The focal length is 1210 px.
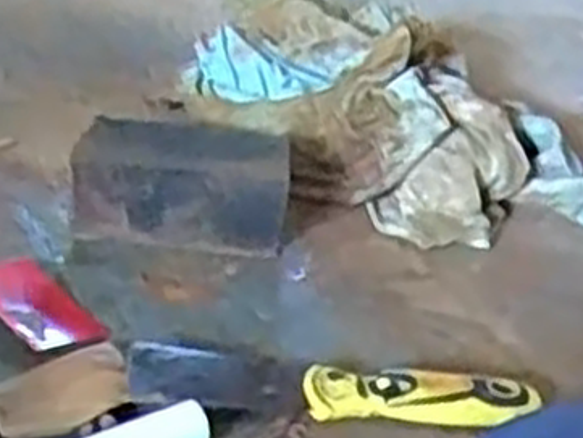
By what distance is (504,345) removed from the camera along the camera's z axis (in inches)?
24.82

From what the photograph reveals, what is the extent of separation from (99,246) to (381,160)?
6.82 inches

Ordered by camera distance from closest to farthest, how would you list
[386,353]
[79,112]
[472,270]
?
[386,353]
[472,270]
[79,112]

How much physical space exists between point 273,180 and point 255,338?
9.3 cm

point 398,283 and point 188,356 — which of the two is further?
point 398,283

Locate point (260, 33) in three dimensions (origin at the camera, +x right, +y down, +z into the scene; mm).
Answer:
(-20, -120, 777)

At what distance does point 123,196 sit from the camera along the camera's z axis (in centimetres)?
64.8

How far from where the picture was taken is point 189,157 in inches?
25.50

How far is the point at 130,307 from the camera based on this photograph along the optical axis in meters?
0.62

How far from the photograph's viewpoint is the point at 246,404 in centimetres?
56.1

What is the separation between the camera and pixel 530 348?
63.2cm

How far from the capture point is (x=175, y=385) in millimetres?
560

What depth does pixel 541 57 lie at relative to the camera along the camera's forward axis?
940 millimetres

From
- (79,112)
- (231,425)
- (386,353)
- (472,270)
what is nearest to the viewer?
(231,425)

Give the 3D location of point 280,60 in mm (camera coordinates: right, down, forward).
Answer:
(-7, -100, 761)

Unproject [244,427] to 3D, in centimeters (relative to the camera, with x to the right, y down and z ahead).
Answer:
(-2.1, 9.4, 55.2)

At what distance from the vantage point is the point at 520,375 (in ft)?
1.96

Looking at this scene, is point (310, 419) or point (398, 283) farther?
point (398, 283)

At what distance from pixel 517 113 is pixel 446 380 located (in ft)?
0.68

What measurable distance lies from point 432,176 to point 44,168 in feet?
0.77

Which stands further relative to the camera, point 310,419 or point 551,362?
point 551,362

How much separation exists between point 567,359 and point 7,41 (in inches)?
18.01

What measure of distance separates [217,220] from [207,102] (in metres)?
0.12
